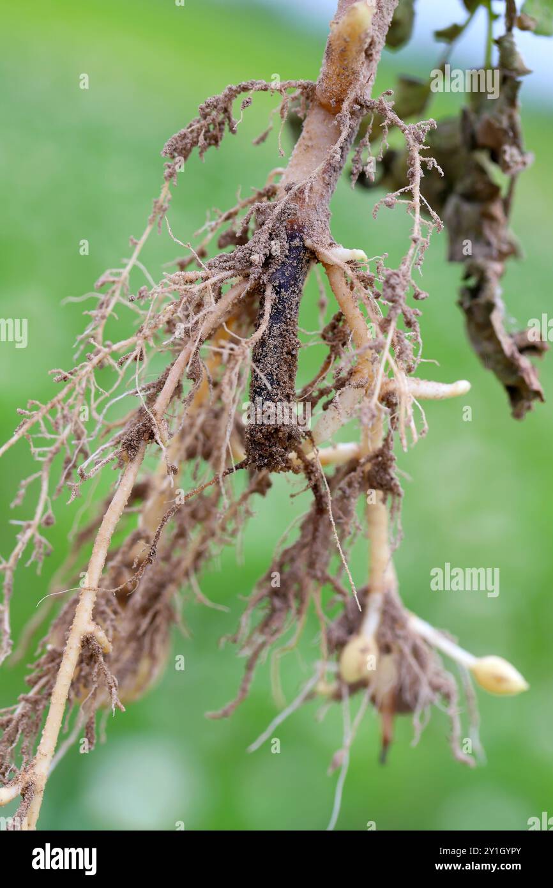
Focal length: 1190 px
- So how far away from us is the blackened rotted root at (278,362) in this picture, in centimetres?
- Around 26.2 centimetres.
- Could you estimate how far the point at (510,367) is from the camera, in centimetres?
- Its depth is about 31.7 centimetres.
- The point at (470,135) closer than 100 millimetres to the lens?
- Nope.
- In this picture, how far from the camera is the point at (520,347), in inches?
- The camera is 12.7 inches from the point at (520,347).
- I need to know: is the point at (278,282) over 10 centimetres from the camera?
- Yep.
